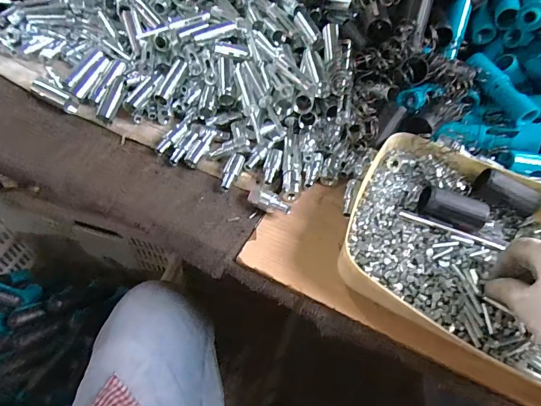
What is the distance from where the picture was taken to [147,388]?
0.42 m

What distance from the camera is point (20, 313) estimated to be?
24.28 inches

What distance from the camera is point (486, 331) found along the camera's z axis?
306 mm

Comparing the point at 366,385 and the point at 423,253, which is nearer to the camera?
the point at 423,253

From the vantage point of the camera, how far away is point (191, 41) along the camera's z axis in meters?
0.56

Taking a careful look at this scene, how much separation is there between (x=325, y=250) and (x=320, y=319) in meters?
0.07

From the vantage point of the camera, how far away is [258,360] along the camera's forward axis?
858 millimetres

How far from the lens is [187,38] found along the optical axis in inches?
21.70

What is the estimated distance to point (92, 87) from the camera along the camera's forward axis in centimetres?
50.7

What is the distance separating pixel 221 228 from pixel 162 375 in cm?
19.7

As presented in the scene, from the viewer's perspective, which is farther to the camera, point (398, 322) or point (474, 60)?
point (474, 60)

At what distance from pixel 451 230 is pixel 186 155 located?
315 mm

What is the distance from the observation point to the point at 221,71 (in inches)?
19.73

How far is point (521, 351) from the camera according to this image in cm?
29.8

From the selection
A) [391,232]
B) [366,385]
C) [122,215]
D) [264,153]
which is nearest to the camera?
[391,232]

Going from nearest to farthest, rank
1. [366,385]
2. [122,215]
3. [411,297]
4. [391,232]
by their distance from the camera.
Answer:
[411,297]
[391,232]
[122,215]
[366,385]

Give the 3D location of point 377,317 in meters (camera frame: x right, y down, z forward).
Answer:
(0.104, 0.112, 0.351)

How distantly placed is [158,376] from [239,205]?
0.746 ft

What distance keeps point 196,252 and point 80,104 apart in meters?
0.29

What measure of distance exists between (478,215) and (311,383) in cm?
60.8

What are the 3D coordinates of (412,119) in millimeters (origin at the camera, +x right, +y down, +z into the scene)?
(177, -104, 449)

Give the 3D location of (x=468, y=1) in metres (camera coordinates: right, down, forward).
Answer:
(0.273, -0.277, 0.495)

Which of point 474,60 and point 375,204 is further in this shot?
point 474,60
